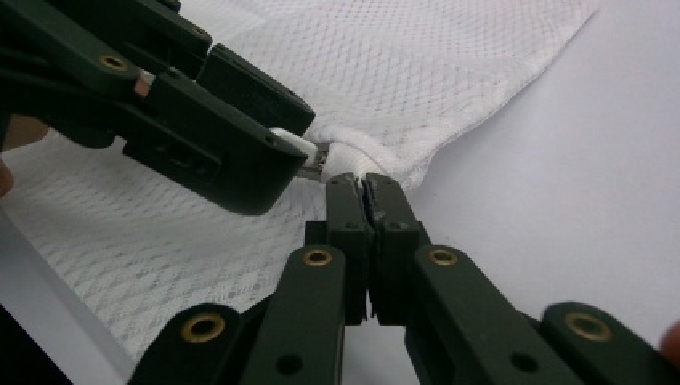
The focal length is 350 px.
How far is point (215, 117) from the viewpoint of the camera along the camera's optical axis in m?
0.081

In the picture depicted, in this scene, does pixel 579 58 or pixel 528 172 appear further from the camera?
pixel 579 58

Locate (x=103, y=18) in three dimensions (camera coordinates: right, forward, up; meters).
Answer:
(-0.073, 0.107, 0.054)

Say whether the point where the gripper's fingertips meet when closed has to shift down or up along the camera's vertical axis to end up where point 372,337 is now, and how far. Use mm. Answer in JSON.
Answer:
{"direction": "down", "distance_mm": 45}

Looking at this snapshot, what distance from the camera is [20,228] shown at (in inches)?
5.99

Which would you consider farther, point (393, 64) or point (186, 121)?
point (393, 64)

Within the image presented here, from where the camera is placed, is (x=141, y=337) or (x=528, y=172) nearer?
(x=141, y=337)

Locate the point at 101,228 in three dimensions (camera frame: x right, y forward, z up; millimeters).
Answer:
(-105, 153, -16)

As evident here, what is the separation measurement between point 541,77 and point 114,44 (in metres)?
0.220

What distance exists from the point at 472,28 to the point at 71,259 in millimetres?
271

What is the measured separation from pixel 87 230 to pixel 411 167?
5.60 inches

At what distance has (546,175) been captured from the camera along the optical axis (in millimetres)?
165

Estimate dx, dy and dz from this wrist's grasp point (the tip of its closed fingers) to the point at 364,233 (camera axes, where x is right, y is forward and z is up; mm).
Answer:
(-3, -37, -2)

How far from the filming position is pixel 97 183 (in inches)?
6.62

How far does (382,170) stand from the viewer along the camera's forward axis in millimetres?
116

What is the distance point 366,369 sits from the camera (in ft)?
0.386

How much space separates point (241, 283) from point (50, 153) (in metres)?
0.140

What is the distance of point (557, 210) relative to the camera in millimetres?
153

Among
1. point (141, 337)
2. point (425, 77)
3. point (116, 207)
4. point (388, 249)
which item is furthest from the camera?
point (425, 77)

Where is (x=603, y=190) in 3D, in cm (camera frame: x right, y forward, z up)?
(12.1, 15.9, 0.1)

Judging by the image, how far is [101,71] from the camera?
0.071m

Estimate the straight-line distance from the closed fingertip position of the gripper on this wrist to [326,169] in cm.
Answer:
1.9

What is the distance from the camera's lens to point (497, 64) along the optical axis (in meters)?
0.214

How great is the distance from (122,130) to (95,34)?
53mm

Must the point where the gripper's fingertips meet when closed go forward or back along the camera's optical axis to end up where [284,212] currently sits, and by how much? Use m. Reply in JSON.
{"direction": "forward", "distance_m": 0.032}

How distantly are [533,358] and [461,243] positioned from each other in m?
0.099

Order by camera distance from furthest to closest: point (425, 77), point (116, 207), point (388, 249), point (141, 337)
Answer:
1. point (425, 77)
2. point (116, 207)
3. point (141, 337)
4. point (388, 249)
